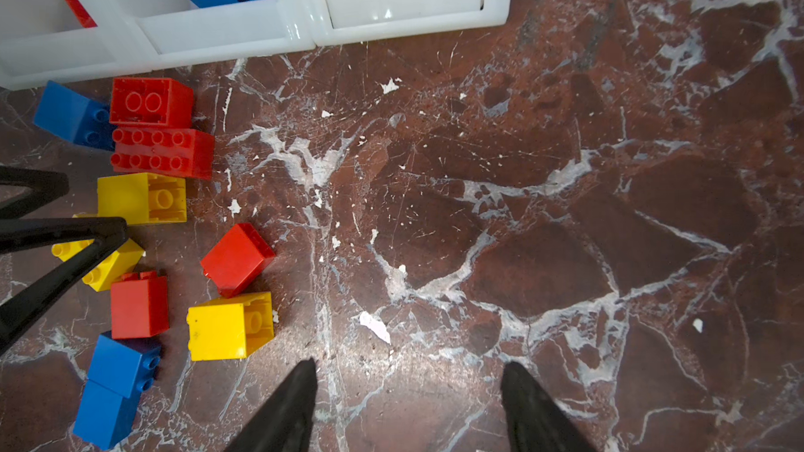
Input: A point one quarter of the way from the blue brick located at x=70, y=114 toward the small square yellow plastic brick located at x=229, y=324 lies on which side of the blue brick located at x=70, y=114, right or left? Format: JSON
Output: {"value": "right"}
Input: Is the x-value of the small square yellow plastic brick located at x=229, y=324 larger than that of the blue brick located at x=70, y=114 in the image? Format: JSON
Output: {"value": "yes"}
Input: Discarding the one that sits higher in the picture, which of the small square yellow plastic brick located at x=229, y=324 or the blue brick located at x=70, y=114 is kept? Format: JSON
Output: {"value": "the small square yellow plastic brick"}
